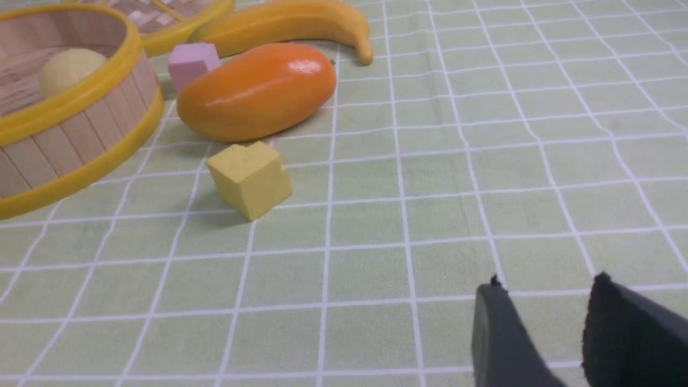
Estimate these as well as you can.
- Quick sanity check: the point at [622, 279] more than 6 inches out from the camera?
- yes
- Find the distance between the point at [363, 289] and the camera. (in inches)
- 10.7 inches
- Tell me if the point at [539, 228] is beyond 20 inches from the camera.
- no
